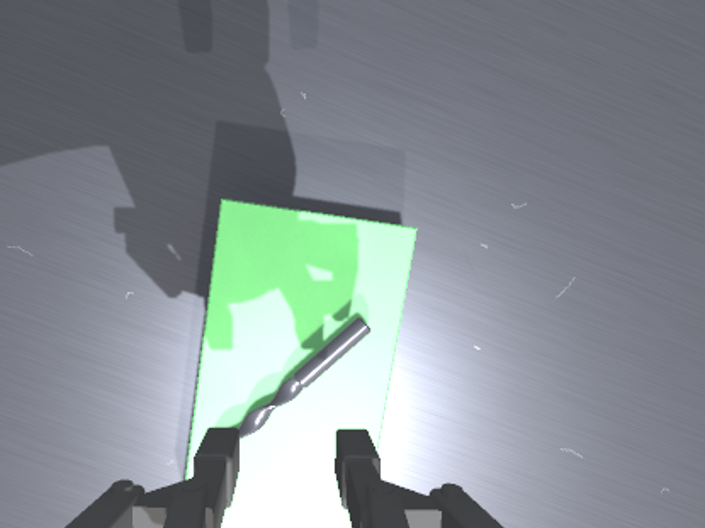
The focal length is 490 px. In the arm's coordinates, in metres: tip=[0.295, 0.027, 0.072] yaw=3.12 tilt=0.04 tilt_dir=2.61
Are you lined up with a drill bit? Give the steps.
Drill bit: pixel (306, 374)
Spot straight below the gripper: (283, 388)
Error right in the image ≈ 0.010 m
Error up in the image ≈ 0.007 m
Image right, in the arm's axes = (cos(yaw), sin(yaw)) = (cos(3.12), sin(3.12)) = (-1.000, 0.022)
Image up, in the arm's axes = (-sin(yaw), cos(yaw)) = (-0.022, -1.000)
Move = error right · image right + error up · image up = 0.010 · (-1.000, 0.022) + 0.007 · (-0.022, -1.000) = (-0.010, -0.007) m
New position = tip + move = (0.295, 0.027) + (-0.010, -0.007) = (0.285, 0.020) m
Length of the move = √((-0.010)² + (-0.007)²) = 0.012 m
Lined up (within 0.02 m)? 0.012 < 0.02, so yes
